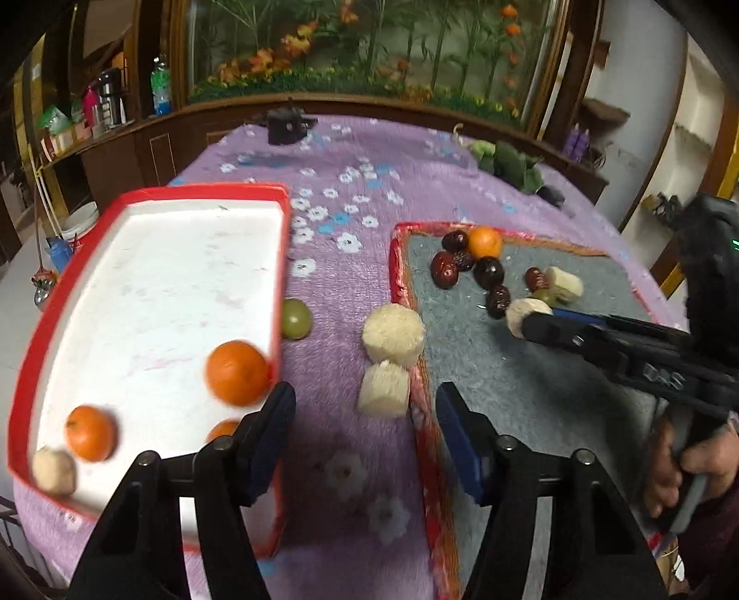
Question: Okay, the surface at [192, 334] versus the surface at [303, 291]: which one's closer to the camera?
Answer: Closer: the surface at [192, 334]

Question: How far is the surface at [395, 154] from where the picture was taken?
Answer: It's 0.436 m away.

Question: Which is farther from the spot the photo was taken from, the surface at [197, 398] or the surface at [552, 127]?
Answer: The surface at [552, 127], I'd say.

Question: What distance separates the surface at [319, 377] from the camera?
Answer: 0.164 m, roughly.

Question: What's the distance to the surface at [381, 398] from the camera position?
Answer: That's 0.141 m.

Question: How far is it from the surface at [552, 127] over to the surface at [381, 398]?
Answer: Straight line: 1.850 m.

